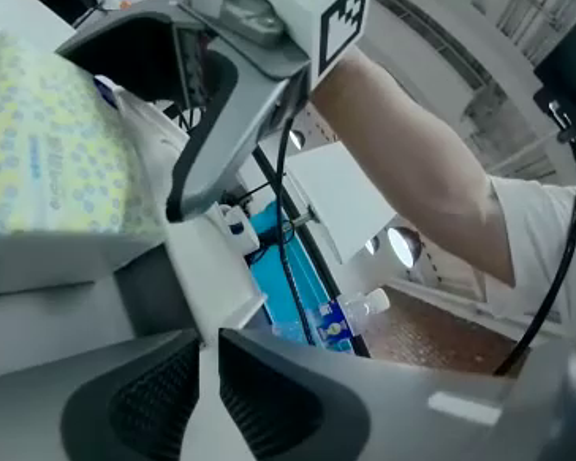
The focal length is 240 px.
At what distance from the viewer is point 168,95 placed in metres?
0.171

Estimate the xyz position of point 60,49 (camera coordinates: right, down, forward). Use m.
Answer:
(-0.136, -0.120, 0.082)

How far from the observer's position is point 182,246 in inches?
6.07

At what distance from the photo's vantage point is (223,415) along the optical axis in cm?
21.9

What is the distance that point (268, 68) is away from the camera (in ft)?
0.351

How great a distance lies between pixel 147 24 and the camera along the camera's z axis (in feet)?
0.350

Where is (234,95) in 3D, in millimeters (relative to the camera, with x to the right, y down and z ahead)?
(-21, -63, 99)

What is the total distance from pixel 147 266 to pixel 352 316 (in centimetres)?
28.1

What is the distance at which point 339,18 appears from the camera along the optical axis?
0.350 ft

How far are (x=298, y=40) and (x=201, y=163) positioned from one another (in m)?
0.090

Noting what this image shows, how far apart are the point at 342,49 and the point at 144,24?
0.133 meters

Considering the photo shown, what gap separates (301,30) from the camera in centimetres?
10.3

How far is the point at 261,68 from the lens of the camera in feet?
0.348

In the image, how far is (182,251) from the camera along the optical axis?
0.151m

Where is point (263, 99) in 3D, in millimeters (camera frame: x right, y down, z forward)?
(-9, -62, 104)
